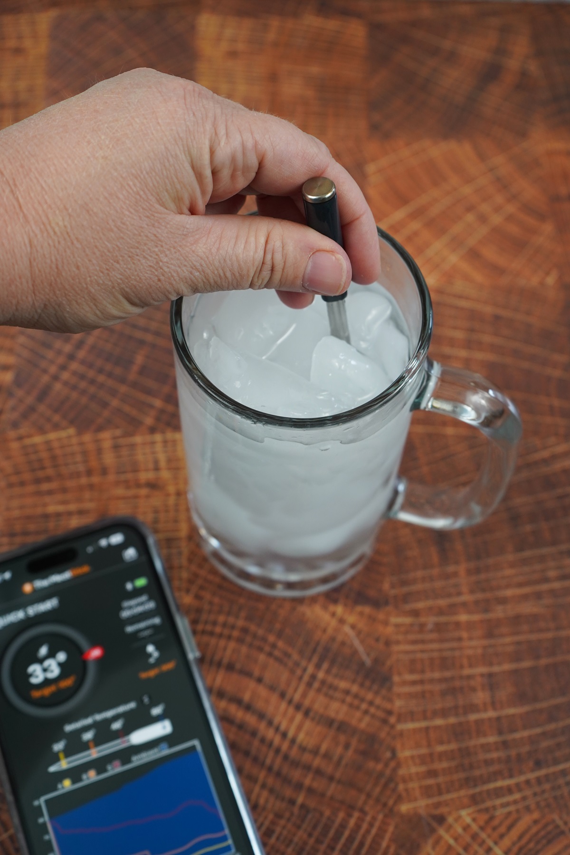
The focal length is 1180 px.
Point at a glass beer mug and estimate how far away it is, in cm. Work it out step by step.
Pixel: (332, 459)
Endpoints: (191, 505), (507, 397)
Span in the image = sqrt((507 - 191)**2 + (505 - 397)**2) = 334 px
Physical span ~ 12.0 cm
Distance from the camera = focal length * physical span / span in the image = 1180 * 12.0 / 334 = 42.4 cm
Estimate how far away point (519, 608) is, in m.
0.48
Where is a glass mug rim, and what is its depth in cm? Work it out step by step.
Pixel: (318, 421)
Endpoints: (201, 387), (429, 338)
Span in the image = sqrt((429 - 201)**2 + (387 - 338)**2) = 233 px
Physical span ~ 7.7 cm
Distance from the camera = focal length * physical span / span in the image = 1180 * 7.7 / 233 = 39.0 cm
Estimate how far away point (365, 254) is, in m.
0.41
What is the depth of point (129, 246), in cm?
37.2
